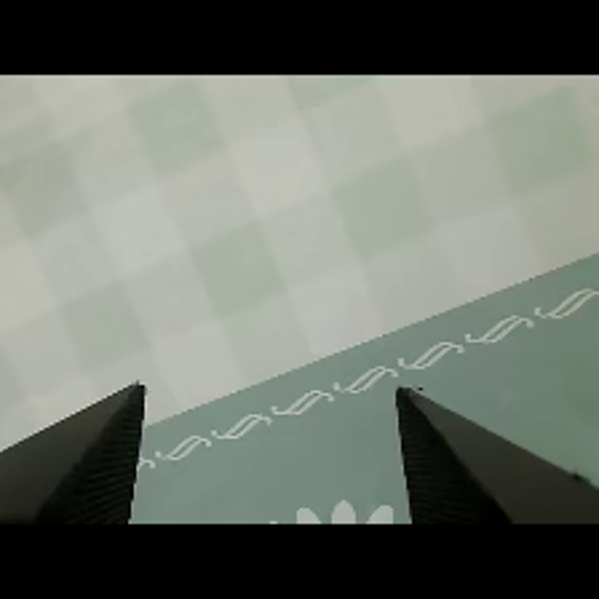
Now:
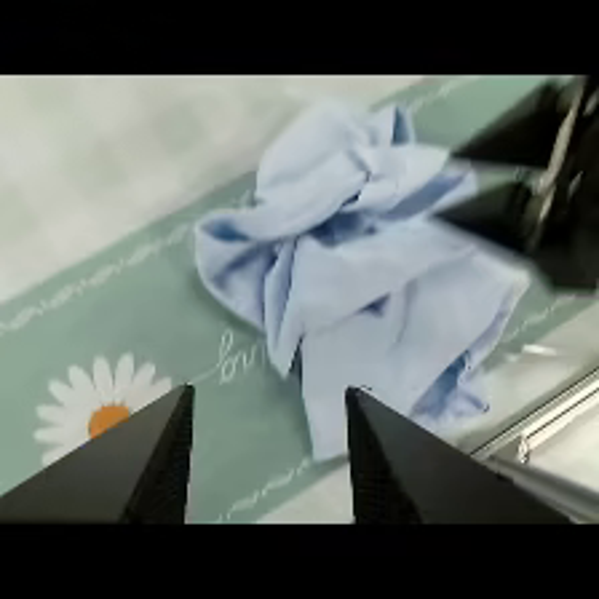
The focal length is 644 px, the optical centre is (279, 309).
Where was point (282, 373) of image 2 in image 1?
out of view
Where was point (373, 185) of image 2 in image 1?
out of view
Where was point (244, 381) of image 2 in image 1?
out of view
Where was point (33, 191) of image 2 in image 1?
[286, 230]
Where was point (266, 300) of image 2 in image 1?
out of view
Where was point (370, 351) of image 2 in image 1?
out of view
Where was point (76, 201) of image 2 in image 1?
[348, 253]
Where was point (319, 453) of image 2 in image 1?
out of view
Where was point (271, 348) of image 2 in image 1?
out of view
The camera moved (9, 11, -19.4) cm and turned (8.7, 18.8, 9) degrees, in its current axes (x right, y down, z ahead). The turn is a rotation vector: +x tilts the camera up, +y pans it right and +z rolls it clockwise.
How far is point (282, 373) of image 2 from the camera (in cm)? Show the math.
Match in image 1: out of view, so can't triangulate
Depth ≈ 53.9 cm
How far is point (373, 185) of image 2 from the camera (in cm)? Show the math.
Match in image 1: out of view, so can't triangulate
Depth ≈ 56.5 cm
